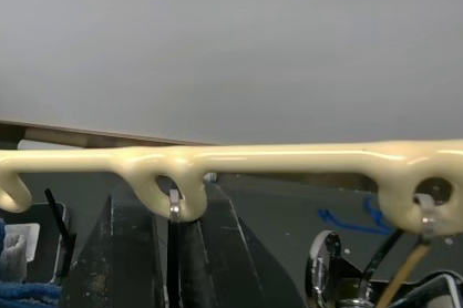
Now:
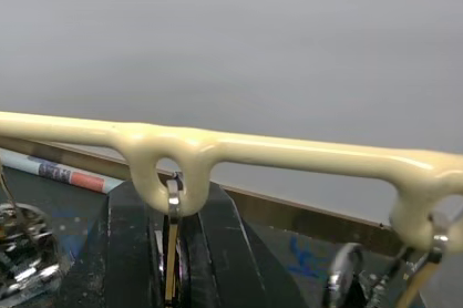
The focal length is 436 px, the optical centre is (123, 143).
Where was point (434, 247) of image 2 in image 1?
on the gripper
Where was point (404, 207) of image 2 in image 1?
on the gripper
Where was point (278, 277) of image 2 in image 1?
on the gripper
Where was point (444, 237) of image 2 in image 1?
on the gripper
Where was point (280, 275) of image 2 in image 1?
on the gripper
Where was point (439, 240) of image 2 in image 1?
on the gripper
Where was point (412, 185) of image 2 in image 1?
on the gripper
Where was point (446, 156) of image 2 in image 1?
on the gripper
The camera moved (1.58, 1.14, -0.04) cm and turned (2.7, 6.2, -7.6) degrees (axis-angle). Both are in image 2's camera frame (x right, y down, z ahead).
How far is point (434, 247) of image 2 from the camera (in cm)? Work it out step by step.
Match in image 1: it moves with the camera, so can't triangulate
Depth ≈ 7.6 cm
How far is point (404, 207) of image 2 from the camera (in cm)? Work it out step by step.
Match in image 1: it moves with the camera, so can't triangulate
Depth ≈ 7.2 cm
